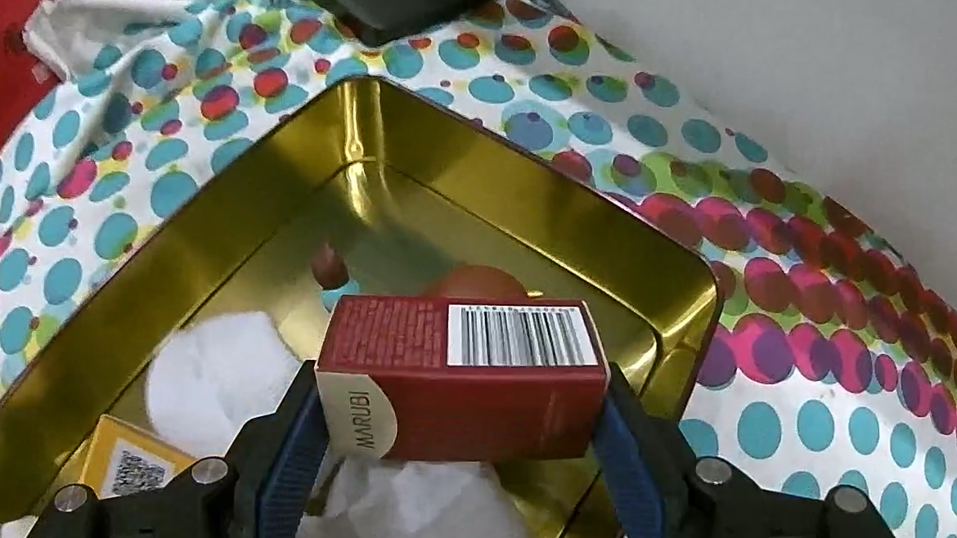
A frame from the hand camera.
**width of the red box near (412, 375) less than 20mm? Reply YES or NO.**
NO.

**Please say whether the red box near (412, 375) appears left or right of the polka-dot cloth near (839, 368) in the photo.**
left

**Looking at the polka-dot cloth near (839, 368), would the red box near (412, 375) have to come closer to the camera or go farther from it to end up there?**
farther

